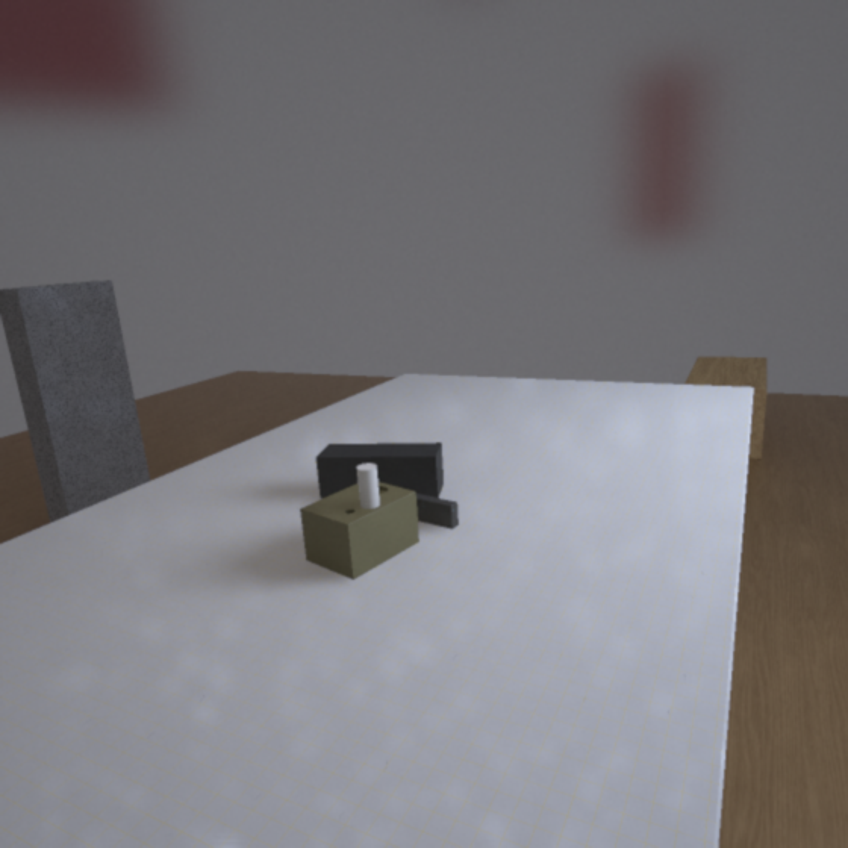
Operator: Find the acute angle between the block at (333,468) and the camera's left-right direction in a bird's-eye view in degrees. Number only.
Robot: 9
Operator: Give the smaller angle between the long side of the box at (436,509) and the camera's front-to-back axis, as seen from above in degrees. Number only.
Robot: 54
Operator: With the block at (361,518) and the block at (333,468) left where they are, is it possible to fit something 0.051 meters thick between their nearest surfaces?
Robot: yes
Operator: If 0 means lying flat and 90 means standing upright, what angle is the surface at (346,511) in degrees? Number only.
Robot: 1
